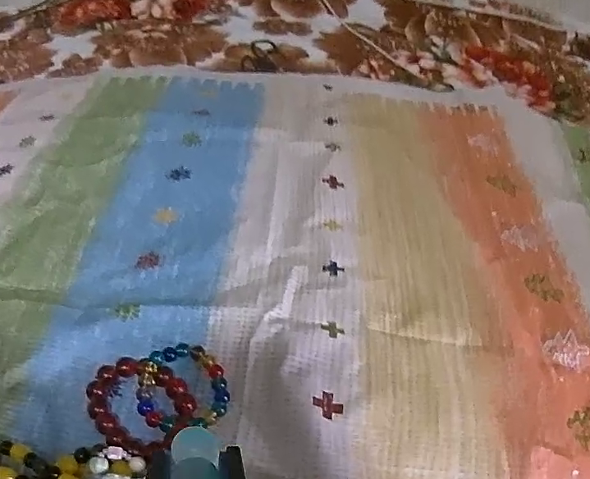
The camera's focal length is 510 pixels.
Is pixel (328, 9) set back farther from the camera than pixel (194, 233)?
Yes
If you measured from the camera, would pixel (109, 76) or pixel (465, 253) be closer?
Pixel (465, 253)
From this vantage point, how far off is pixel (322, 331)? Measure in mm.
Approx. 334 mm
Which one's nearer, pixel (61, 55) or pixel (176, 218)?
Pixel (176, 218)
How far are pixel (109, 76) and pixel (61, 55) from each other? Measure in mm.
Approx. 142 mm
